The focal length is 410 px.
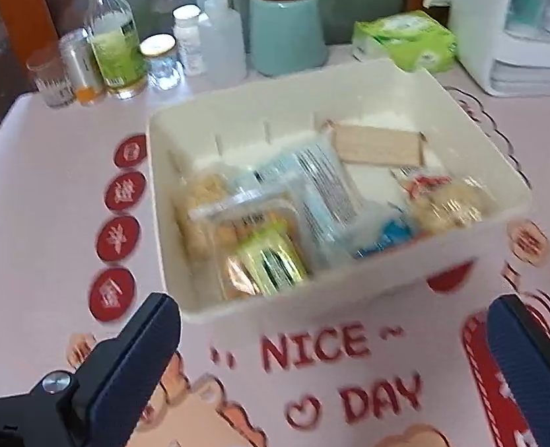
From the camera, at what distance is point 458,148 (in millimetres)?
391

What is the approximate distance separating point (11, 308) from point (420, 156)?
1.621ft

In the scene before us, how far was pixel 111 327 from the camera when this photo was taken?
0.361 metres

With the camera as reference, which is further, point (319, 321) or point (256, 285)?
point (319, 321)

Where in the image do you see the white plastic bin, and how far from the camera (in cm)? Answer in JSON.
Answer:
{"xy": [349, 295], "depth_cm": 32.5}

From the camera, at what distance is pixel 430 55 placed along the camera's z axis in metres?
0.509

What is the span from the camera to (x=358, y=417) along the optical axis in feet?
0.978

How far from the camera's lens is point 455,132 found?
38.9cm

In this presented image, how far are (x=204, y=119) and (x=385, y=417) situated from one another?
0.344 metres

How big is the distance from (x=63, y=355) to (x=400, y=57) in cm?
53.7

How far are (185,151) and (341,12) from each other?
0.367m

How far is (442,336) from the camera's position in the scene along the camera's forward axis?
12.92 inches

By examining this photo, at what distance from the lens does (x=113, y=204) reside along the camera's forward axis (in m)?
0.450

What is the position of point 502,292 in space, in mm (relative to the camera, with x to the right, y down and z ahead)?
(216, 70, 343)

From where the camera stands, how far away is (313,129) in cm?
48.0

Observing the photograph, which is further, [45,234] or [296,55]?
[296,55]

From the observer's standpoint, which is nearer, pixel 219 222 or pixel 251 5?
pixel 219 222

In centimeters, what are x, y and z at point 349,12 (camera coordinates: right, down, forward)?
(11.7, -34.9, 60.1)
